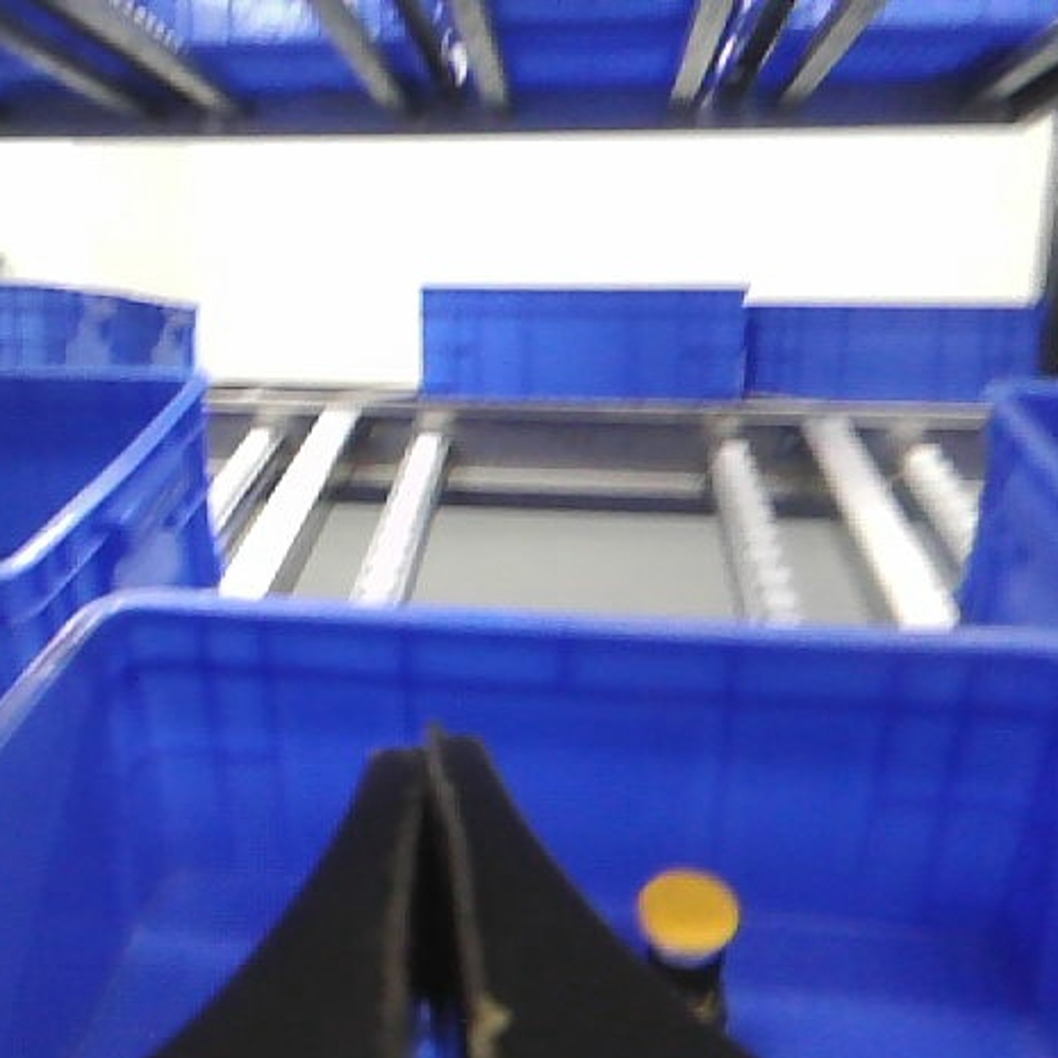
(1) Can you tell how far the blue crate at (494, 342) is from the camera?
Solution: 150.3 centimeters.
(2) How wide must the gripper open to fit around the yellow button at (688, 904)?
Solution: 3.7 centimeters.
